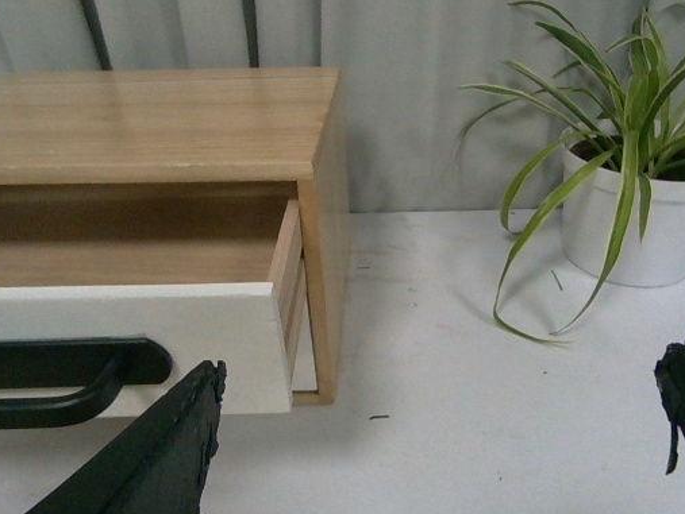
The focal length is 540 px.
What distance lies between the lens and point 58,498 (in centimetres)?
6.9

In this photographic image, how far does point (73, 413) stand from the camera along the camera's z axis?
0.234 meters

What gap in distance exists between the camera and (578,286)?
1.848 ft

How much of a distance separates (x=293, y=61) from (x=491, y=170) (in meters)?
0.279

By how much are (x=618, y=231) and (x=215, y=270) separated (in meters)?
0.342

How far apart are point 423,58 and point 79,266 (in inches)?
16.42

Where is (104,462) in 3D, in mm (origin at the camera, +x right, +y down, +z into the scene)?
(-32, 28, 75)

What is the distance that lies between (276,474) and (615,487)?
23.9 centimetres

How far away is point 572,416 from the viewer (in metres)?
0.419

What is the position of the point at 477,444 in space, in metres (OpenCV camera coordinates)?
(0.102, 0.142, 0.403)

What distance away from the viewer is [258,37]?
586 millimetres

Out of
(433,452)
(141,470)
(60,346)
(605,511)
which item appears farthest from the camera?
(433,452)

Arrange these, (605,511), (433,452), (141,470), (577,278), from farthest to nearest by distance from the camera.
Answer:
(577,278) > (433,452) > (605,511) > (141,470)

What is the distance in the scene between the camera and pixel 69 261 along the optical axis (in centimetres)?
39.9

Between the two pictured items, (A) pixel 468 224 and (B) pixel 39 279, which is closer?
(B) pixel 39 279

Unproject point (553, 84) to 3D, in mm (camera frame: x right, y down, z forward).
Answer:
(245, -201, 603)

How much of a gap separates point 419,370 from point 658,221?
0.273m

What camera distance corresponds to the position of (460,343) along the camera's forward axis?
19.72 inches

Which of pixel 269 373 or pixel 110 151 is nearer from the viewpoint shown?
pixel 269 373

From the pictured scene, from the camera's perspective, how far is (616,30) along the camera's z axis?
0.574 m

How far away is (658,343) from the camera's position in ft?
1.584

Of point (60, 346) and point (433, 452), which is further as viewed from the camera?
point (433, 452)

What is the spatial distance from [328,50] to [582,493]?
1.613 ft
